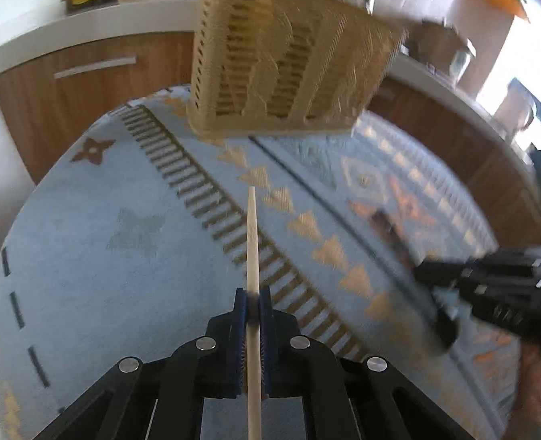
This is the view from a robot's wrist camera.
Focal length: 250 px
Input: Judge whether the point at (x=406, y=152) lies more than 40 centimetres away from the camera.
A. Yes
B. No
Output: B.
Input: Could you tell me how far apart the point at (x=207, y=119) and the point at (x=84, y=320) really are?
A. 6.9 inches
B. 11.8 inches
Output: A.
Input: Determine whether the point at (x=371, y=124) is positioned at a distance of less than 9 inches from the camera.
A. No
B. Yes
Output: A.
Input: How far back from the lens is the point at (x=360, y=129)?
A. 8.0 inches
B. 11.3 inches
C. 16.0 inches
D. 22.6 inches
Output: B.
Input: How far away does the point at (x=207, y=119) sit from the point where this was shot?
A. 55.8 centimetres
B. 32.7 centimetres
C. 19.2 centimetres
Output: C.
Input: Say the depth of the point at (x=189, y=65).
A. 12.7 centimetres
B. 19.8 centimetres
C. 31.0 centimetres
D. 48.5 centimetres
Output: C.
